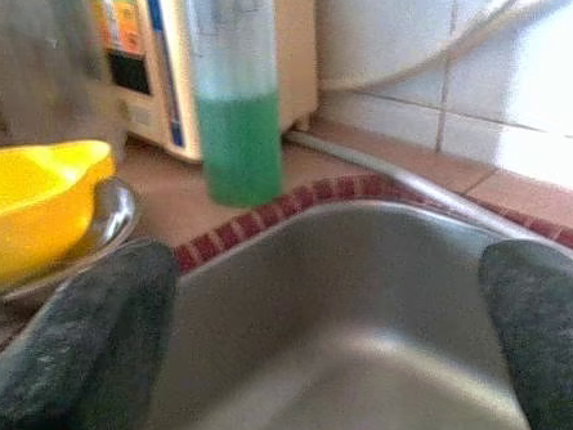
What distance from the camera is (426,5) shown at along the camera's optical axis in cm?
41.4

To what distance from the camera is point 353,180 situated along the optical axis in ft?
1.353

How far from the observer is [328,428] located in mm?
391

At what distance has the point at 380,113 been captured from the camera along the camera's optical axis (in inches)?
18.98

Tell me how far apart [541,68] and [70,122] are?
37.6cm

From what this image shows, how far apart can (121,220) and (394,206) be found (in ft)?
0.655

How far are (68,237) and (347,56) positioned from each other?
30.3cm

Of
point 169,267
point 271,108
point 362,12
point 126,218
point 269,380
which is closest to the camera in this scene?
point 169,267

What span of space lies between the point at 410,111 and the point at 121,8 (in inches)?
9.93

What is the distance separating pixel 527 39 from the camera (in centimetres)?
37.0

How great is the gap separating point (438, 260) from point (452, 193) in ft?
0.167

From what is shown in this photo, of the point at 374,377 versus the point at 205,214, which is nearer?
the point at 205,214

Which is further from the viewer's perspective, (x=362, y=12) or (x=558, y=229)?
(x=362, y=12)

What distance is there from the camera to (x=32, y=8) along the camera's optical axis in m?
0.407

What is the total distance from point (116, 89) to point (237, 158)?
0.156 meters

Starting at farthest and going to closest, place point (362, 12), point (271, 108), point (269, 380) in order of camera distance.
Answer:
point (362, 12)
point (269, 380)
point (271, 108)

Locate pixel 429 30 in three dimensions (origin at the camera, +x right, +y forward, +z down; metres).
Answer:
(0.115, 0.419, -0.149)

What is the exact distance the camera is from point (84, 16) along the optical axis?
1.382ft

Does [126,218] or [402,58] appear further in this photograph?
[402,58]

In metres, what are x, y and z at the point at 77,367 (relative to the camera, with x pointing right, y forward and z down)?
(-0.024, 0.060, 0.018)

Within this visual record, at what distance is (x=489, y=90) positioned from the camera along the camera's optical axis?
0.402 meters

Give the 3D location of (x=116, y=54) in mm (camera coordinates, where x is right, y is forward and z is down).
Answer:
(-140, 428, -132)

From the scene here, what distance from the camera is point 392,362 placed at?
426mm
